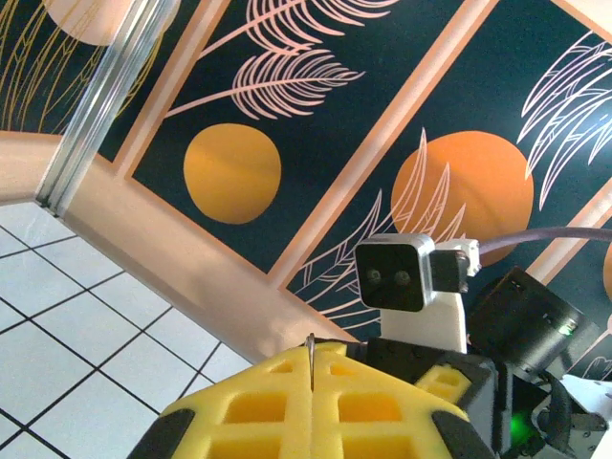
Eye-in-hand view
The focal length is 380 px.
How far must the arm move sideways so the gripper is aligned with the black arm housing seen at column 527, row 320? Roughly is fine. Right 14 centimeters
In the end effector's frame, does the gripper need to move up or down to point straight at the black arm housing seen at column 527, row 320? Down
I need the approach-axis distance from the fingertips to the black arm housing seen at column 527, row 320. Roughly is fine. 12 centimeters
